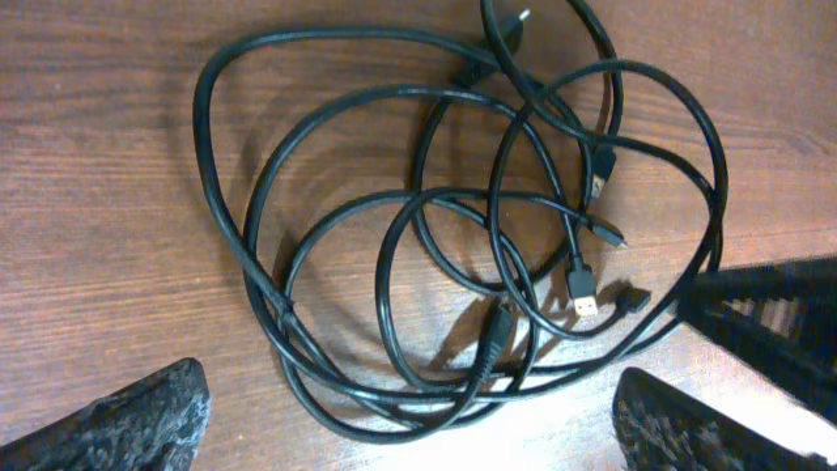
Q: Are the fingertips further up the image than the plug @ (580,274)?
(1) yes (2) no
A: 2
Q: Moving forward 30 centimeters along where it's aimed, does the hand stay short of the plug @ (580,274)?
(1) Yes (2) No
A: 2
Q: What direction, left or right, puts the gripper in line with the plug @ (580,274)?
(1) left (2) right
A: 2
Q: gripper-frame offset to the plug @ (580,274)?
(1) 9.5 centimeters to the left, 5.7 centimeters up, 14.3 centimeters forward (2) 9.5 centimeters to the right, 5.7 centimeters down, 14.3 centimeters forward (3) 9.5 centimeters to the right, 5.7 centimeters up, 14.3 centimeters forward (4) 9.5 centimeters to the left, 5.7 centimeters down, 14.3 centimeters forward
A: 2
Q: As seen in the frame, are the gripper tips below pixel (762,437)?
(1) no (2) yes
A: 1
